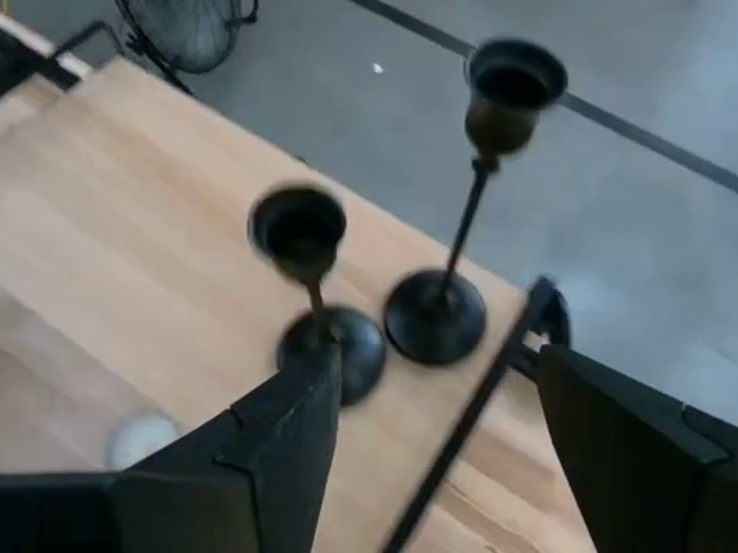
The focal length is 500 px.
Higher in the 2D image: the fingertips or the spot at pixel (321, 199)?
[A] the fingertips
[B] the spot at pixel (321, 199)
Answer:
B
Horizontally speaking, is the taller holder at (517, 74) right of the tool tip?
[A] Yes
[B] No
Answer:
A
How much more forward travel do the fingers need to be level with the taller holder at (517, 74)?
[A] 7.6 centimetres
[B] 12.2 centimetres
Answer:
A
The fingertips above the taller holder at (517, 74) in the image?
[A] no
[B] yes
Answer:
A
